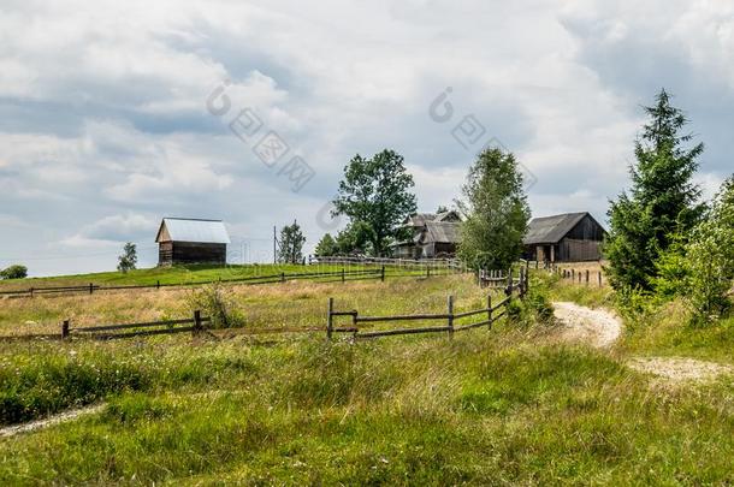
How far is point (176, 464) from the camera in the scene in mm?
6508

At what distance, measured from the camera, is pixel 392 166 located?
7119cm

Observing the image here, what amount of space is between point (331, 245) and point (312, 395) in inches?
2660

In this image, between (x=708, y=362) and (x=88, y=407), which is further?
(x=708, y=362)

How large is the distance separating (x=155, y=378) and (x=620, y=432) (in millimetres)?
7970

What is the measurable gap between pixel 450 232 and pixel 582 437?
62501 mm

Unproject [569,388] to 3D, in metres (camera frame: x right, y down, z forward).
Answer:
(3.41, 2.45, 9.28)

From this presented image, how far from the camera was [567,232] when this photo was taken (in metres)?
57.7

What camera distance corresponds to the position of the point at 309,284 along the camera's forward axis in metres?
37.7

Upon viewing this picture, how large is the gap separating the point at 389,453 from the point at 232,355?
661 centimetres

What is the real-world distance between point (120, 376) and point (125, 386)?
324 mm

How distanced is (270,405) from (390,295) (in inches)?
876

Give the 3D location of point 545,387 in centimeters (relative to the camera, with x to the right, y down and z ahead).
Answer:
(308, 249, 952)

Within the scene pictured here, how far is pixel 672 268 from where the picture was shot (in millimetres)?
17469

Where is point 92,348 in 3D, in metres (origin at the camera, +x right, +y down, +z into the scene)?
(-6.30, 2.40, 12.63)

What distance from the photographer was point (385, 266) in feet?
191

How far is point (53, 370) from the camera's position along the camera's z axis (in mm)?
9836

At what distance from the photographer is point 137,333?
15.1 m

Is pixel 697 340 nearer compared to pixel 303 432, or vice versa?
pixel 303 432

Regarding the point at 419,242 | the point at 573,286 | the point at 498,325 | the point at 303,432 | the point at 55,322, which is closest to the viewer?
the point at 303,432

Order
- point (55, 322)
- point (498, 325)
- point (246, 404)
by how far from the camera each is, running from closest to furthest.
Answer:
point (246, 404)
point (498, 325)
point (55, 322)

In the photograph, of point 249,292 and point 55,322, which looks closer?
point 55,322

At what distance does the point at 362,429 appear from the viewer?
725 centimetres
